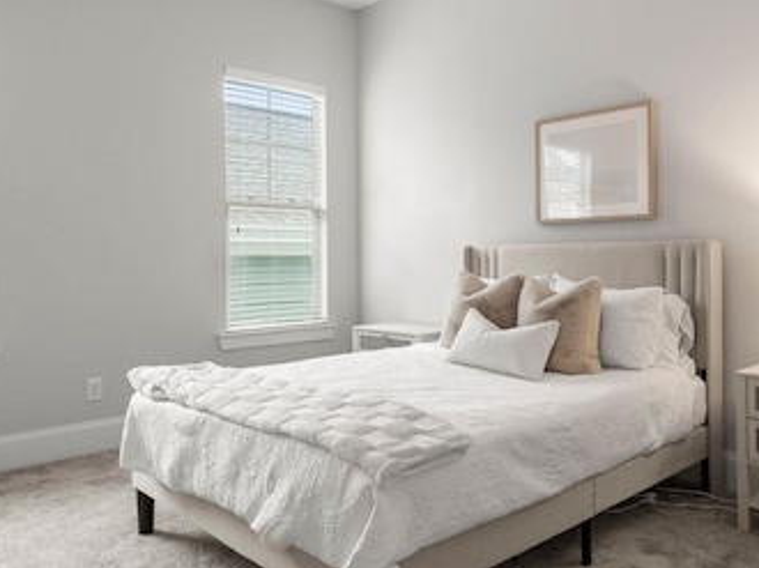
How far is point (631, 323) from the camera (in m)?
3.113
